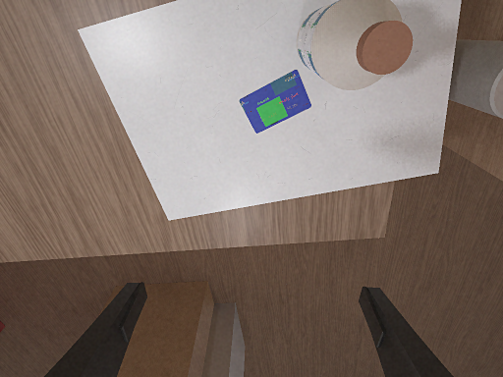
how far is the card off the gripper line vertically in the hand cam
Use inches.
Up: 1.2 in

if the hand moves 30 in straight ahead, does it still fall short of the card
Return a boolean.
False

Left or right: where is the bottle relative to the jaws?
Right

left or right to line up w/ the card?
Right

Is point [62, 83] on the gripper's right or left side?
Left

